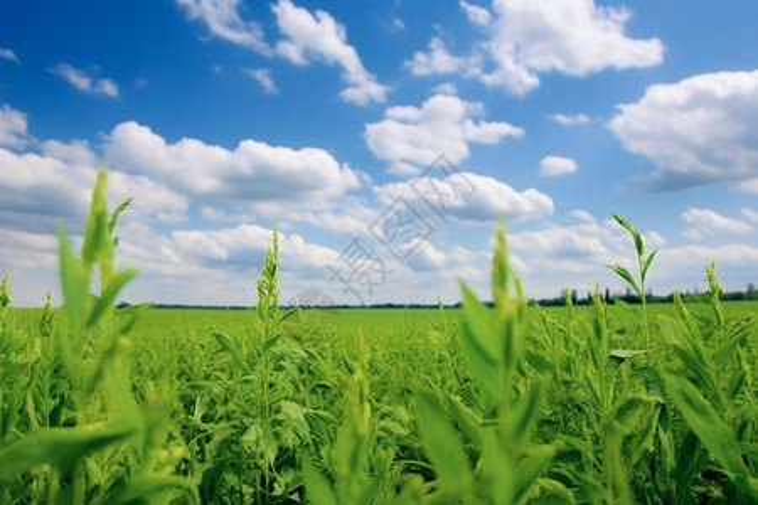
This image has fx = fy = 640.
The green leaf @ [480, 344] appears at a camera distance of 536 mm.
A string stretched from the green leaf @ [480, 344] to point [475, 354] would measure 14 mm.
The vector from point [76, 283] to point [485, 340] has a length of 349 mm.
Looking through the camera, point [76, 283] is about 537 mm away.
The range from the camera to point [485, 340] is 533 mm.
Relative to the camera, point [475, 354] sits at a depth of 545 mm.
